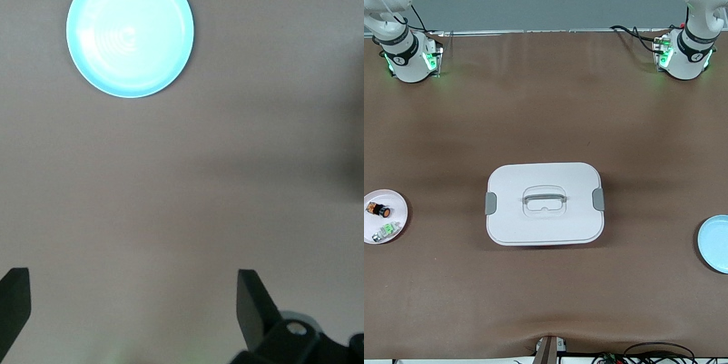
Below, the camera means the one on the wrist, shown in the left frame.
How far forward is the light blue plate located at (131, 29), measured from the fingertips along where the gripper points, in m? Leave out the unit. 0.377
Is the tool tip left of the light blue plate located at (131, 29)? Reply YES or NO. NO
